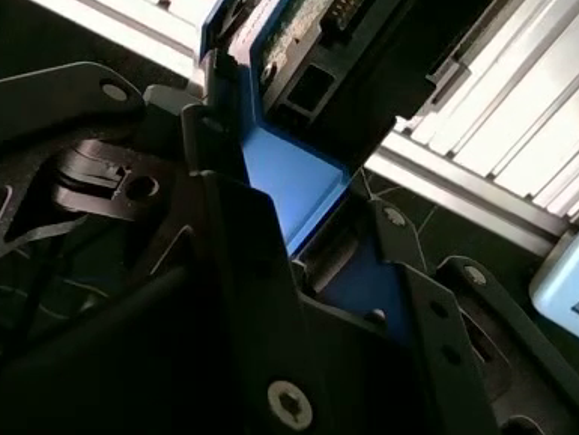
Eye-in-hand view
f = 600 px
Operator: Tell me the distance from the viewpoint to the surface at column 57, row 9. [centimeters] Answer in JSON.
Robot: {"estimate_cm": 36.8}
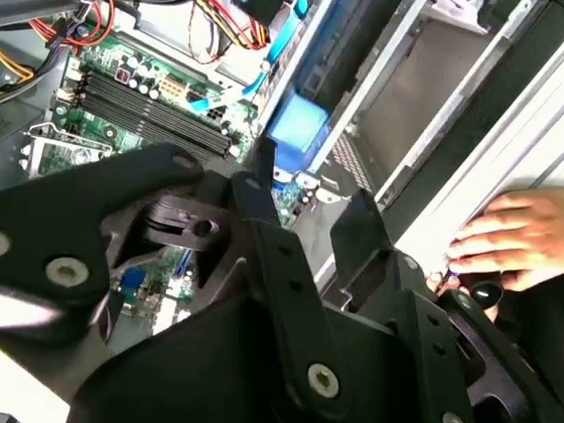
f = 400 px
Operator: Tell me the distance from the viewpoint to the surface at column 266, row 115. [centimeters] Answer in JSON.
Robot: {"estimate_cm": 22.4}
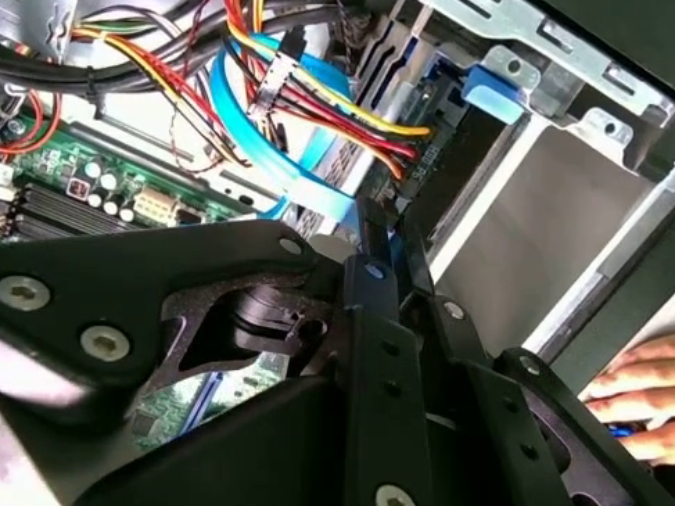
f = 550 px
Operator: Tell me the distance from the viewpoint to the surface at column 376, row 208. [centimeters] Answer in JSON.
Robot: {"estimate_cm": 15.4}
